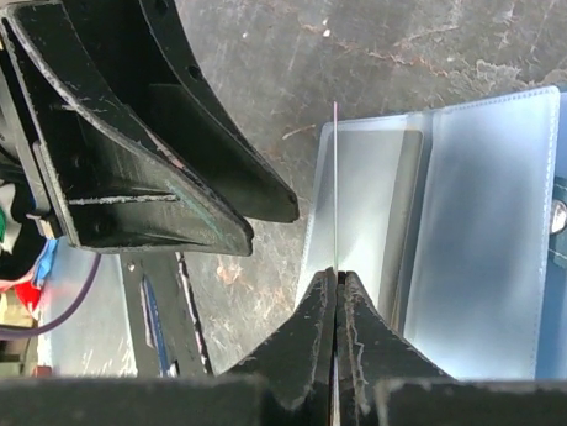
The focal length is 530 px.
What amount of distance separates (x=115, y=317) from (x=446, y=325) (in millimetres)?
446

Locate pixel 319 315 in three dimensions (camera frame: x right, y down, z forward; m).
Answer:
(0.007, 0.020, 0.106)

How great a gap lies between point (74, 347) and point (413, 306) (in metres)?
0.615

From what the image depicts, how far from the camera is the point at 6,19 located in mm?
209

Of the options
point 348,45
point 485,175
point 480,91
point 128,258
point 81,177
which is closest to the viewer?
point 485,175

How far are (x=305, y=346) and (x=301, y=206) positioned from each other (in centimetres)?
19.0

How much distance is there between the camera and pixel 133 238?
239mm

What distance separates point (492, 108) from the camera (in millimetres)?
160

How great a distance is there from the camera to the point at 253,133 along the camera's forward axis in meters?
0.342

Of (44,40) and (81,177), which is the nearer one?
(44,40)

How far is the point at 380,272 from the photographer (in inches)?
7.90

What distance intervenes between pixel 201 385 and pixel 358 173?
0.190 meters

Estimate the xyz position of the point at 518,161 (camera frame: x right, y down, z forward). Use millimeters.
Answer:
(68, -15, 147)

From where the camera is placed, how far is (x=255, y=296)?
30.8 centimetres

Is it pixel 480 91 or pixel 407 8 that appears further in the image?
pixel 407 8

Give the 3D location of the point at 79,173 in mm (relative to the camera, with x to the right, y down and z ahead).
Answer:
(-85, -16, 234)

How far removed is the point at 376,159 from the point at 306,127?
0.273 feet

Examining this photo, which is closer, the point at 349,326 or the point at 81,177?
the point at 349,326

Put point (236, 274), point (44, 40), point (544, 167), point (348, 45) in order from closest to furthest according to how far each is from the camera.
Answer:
point (544, 167), point (44, 40), point (348, 45), point (236, 274)

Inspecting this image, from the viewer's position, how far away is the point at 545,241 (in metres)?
0.135

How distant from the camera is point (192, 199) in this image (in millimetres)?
218

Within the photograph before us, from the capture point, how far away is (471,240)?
0.165 metres

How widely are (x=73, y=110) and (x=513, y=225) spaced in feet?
0.582
